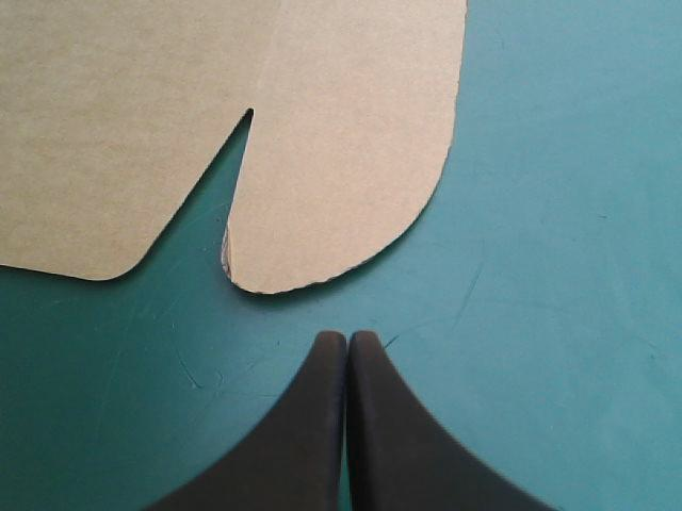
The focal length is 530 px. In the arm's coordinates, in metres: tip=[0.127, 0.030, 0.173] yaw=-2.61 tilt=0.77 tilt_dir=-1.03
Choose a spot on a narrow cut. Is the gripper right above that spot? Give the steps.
Narrow cut: pixel (247, 119)
Where the gripper would land: (342, 405)
Error right in the image ≈ -0.048 m
Error up in the image ≈ 0.133 m
Image right, in the arm's axes = (cos(yaw), sin(yaw)) = (cos(-2.61), sin(-2.61)) = (-0.862, -0.507)
Image up, in the arm's axes = (-sin(yaw), cos(yaw)) = (0.507, -0.862)
Move = error right × image right + error up × image up = -0.048 × (-0.862, -0.507) + 0.133 × (0.507, -0.862) = (0.109, -0.090) m
New position = tip + move = (0.127, 0.030) + (0.109, -0.090) = (0.236, -0.060) m
Length of the move = √(0.109² + (-0.090)²) = 0.141 m
Lined up (within 0.02 m)? 0.141 ≥ 0.02, so no
